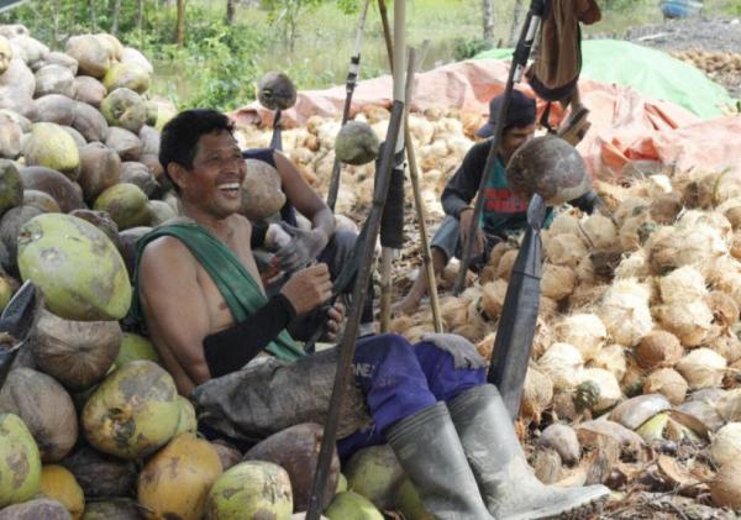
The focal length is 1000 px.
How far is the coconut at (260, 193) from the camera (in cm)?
427.0
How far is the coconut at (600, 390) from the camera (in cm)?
400.0
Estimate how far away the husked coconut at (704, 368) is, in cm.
417.2
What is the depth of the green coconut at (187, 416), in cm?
258.2
